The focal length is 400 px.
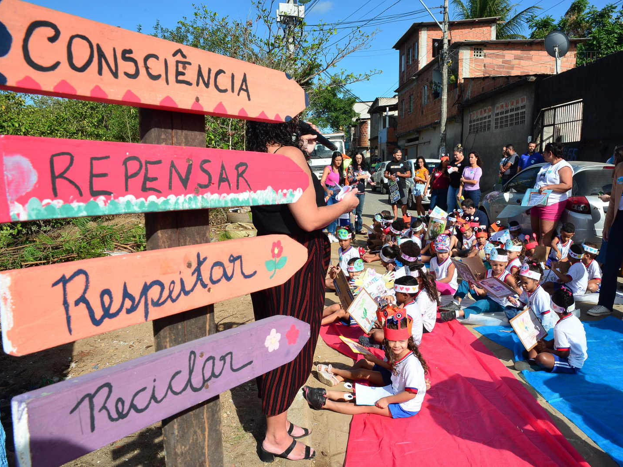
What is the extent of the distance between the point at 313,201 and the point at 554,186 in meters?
5.02

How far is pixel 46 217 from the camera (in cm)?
99

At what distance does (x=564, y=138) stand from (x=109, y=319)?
1299 cm

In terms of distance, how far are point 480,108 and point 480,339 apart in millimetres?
14011

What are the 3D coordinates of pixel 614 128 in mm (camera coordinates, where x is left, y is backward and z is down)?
(-6765, -8979, -2340)

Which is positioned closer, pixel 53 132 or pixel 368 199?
pixel 53 132

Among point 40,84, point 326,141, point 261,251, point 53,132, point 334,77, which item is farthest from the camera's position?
point 334,77

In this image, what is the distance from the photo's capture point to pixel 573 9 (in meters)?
20.7

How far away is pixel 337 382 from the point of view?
3343 mm

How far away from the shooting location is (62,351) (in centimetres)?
363

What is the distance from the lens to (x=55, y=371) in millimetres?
3338

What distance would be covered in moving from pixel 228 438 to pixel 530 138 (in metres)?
12.7

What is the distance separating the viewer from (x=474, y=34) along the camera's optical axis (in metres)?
22.7

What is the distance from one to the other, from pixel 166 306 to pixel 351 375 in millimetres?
2487

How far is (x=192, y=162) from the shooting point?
125 cm

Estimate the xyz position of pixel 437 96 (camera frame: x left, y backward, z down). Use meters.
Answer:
(-6.52, -20.82, -7.06)

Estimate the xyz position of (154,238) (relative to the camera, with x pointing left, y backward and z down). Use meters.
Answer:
(0.52, -1.34, 0.02)

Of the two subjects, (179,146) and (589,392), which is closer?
(179,146)

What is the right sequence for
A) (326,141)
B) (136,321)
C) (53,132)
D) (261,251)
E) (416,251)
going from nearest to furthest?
(136,321) → (261,251) → (326,141) → (416,251) → (53,132)

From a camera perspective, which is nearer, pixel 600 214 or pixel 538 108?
pixel 600 214

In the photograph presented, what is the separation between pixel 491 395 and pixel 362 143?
44.0m

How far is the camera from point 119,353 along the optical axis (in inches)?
139

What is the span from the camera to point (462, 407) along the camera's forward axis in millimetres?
2988
